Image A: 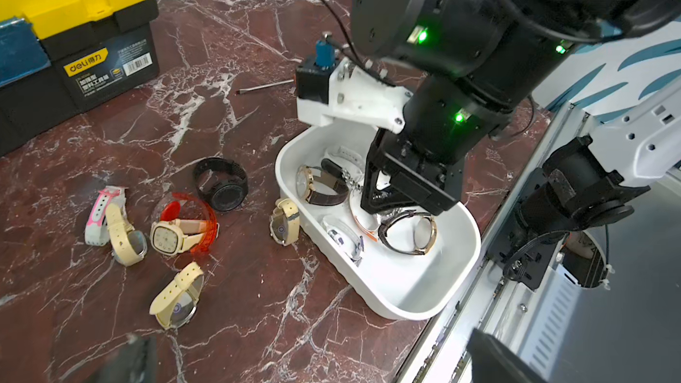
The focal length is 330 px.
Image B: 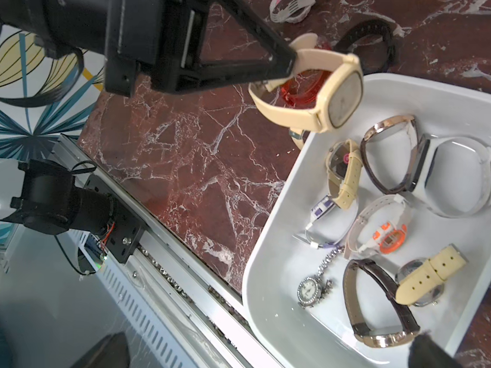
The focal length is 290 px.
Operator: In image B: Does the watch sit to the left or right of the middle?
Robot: Right
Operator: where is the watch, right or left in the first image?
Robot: Left
